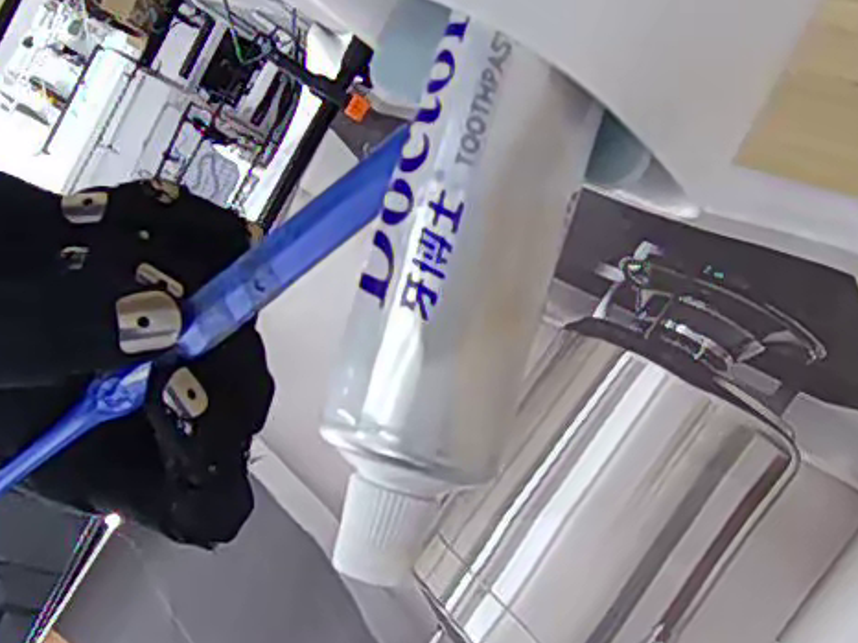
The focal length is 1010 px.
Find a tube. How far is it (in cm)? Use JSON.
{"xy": [490, 174], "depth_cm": 17.3}
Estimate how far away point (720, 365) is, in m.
0.67
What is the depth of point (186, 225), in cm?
30.0
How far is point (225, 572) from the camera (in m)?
0.97
